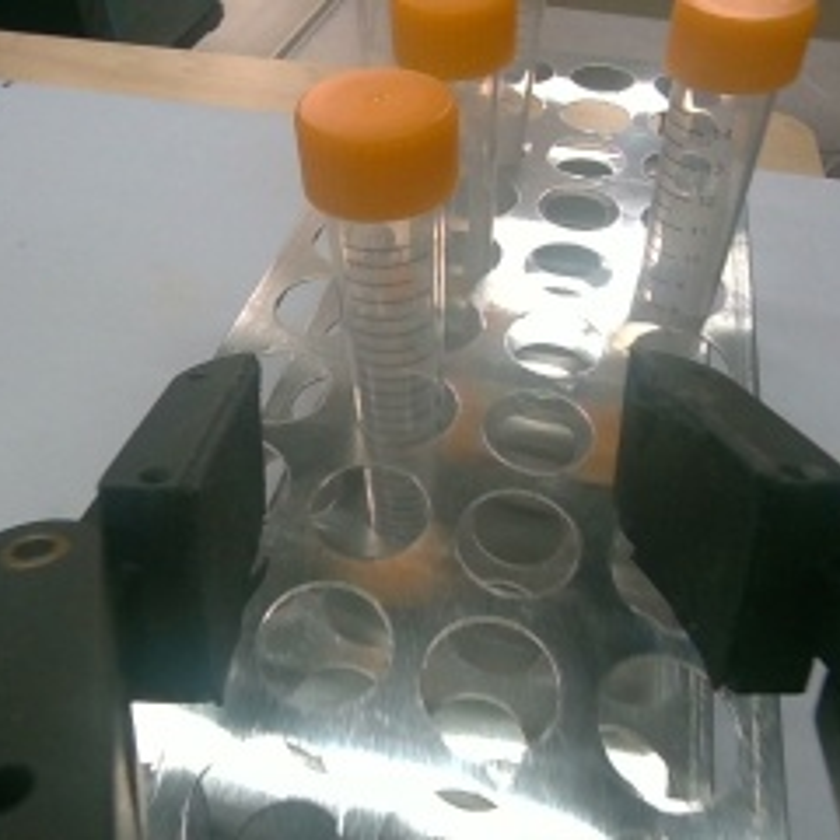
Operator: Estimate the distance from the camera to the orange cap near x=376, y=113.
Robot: I'd estimate 0.097 metres.
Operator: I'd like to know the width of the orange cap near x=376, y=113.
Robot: About 0.021 metres, judging by the image.
